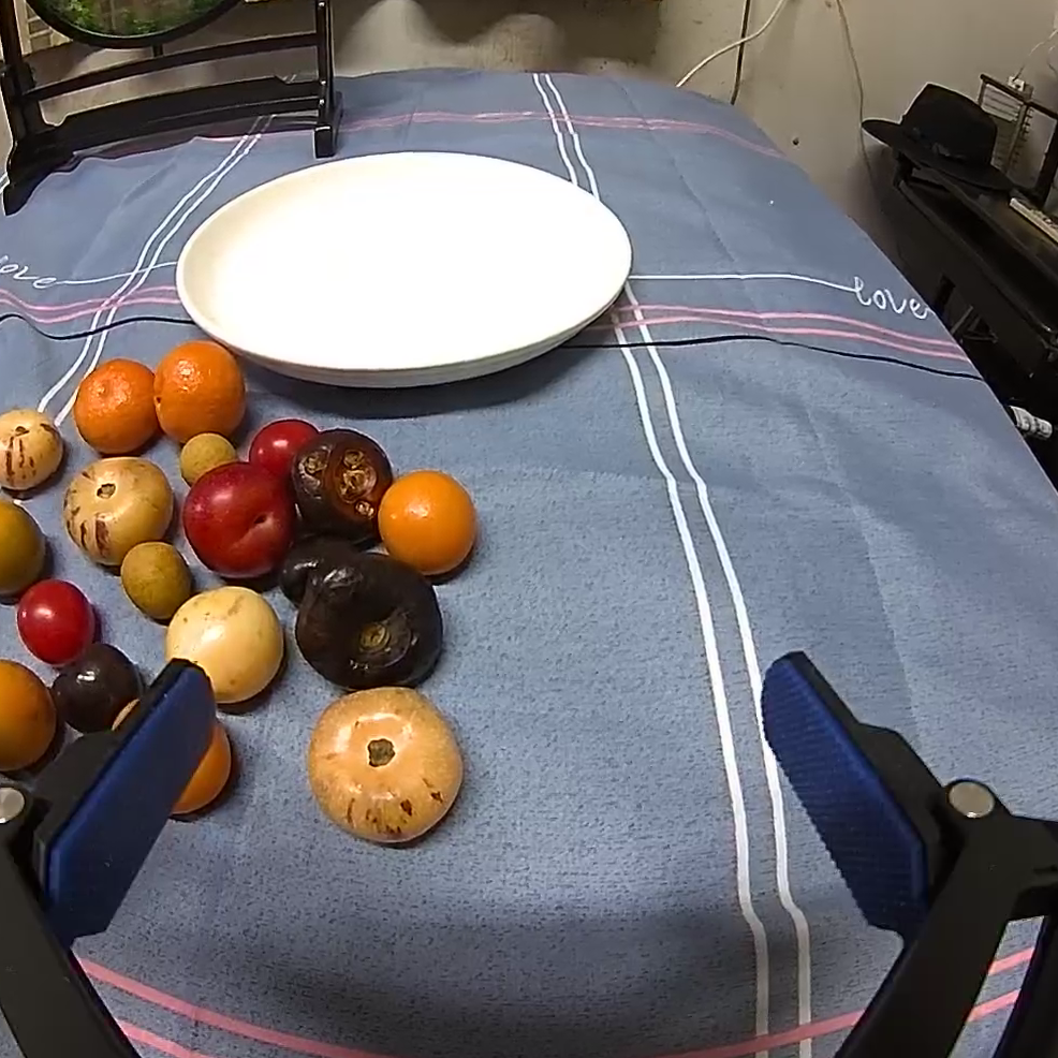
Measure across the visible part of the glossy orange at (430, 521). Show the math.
True size ≈ 3.5 cm
Endpoints: (384, 494), (472, 545)
Apparent size = √((472 - 384)² + (545 - 494)²) = 102 px
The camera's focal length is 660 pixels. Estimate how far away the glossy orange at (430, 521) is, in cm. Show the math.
Depth = focal length · true size / apparent size = 660 · 3.5 / 102 = 22.6 cm
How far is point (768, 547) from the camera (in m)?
0.242
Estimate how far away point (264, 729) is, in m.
0.192
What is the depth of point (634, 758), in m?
0.189
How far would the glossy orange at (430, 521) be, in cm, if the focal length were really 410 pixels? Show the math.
Depth = focal length · true size / apparent size = 410 · 3.5 / 102 = 14.1 cm
